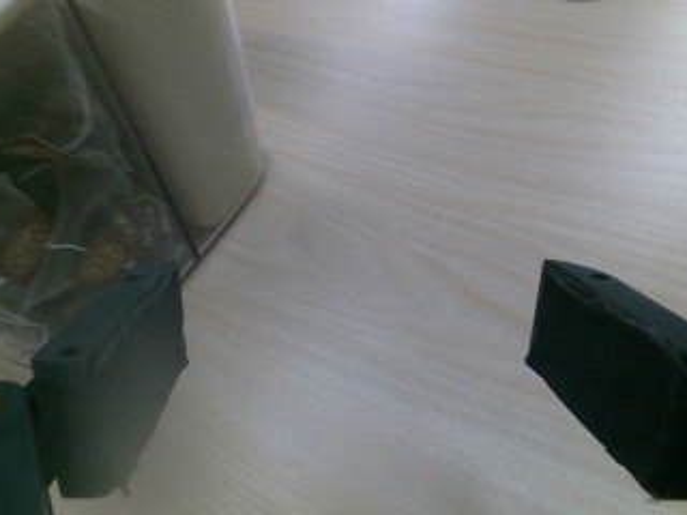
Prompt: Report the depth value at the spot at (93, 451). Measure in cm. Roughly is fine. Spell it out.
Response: six centimetres

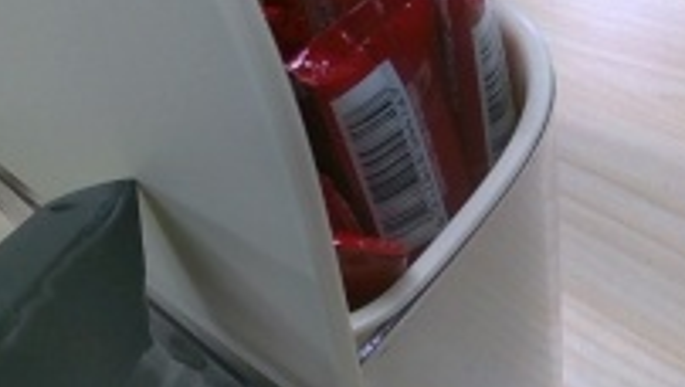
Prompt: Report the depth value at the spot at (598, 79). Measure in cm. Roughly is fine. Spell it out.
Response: thirty-one centimetres

